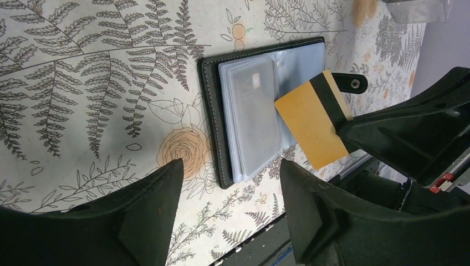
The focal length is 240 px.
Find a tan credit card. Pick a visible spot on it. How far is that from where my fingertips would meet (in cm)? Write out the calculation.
Where the fingertips would meet: at (232, 165), depth ≈ 14.9 cm
Tan credit card: at (312, 107), depth ≈ 21.3 cm
Forward = object depth − fingertip depth = 21.3 − 14.9 = 6.4 cm
Right of the fingertips ≈ 7.0 cm
Down from the fingertips ≈ -4.4 cm
Straight-line distance = √(forward² + right² + down²) = √(6.4² + 7.0² + (-4.4)²) = 10.5 cm
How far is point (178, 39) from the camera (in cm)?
14.5
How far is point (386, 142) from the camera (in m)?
0.212
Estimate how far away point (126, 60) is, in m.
0.128
